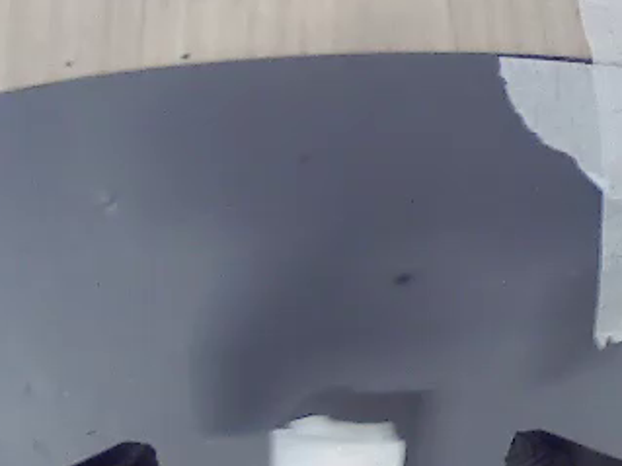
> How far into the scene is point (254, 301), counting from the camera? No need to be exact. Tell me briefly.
Point (254, 301) lies at roughly 10 centimeters from the camera.
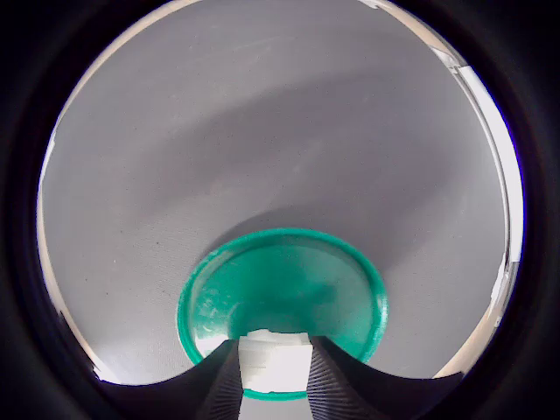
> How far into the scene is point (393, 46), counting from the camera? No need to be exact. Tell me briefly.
Point (393, 46) lies at roughly 11 centimeters from the camera.
